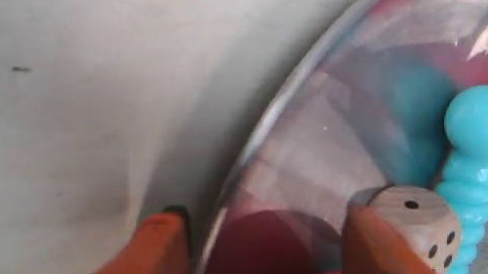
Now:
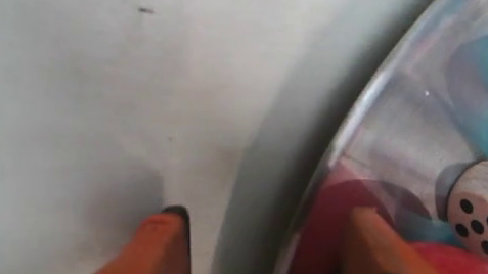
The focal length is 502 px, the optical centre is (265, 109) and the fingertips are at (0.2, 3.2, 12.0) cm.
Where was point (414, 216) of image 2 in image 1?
[328, 243]
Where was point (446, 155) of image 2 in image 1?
[355, 183]
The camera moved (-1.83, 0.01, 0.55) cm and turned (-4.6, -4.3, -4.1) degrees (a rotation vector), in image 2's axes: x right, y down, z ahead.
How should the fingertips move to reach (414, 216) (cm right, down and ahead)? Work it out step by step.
Match in image 1: (328, 243)
Lens distortion: small
With the camera's turn undone = (328, 243) rotated by (4.6, 4.3, 4.1) degrees = (357, 207)
Parallax in x = 357 - 414 = -57 px
Pixels from centre = 357 - 265 = 92 px
Depth = (focal length × move right - pixels from centre × move ahead) / parallax = (502 × (-1.83) - 92 × 0.55) / (-57) = (-918.66 - 50.6) / (-57) = -969.26 / (-57) = 17.0 cm
Right of the camera = (x - centre x) × depth / focal length = (414 - 265) × 17.0 / 502 = 5.0 cm
Down from the camera = (y - centre y) × depth / focal length = (216 - 109) × 17.0 / 502 = 3.6 cm
From the fingertips = (right, down, depth) - fingertips = (5.0, 3.6, 17.0) - (0.2, 3.2, 12.0) = (4.8, 0.4, 5.0) cm
Between the fingers? no
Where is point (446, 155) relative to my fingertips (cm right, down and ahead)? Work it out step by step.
Match in image 1: (355, 183)
Lens distortion: small
With the camera's turn undone = (355, 183) rotated by (4.6, 4.3, 4.1) degrees = (389, 151)
Parallax in x = 389 - 446 = -57 px
Pixels from centre = 389 - 265 = 124 px
Depth = (focal length × move right - pixels from centre × move ahead) / parallax = (502 × (-1.83) - 124 × 0.55) / (-57) = (-918.66 - 68.2) / (-57) = -986.86 / (-57) = 17.3 cm
Right of the camera = (x - centre x) × depth / focal length = (446 - 265) × 17.3 / 502 = 6.2 cm
Down from the camera = (y - centre y) × depth / focal length = (155 - 109) × 17.3 / 502 = 1.6 cm
From the fingertips = (right, down, depth) - fingertips = (6.2, 1.6, 17.3) - (0.2, 3.2, 12.0) = (6.0, -1.6, 5.3) cm
Between the fingers? no
